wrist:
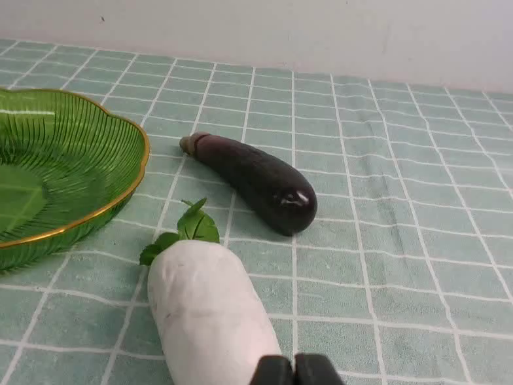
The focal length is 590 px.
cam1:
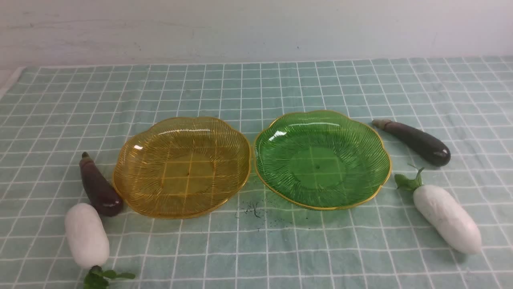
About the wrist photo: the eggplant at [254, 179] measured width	0.038m
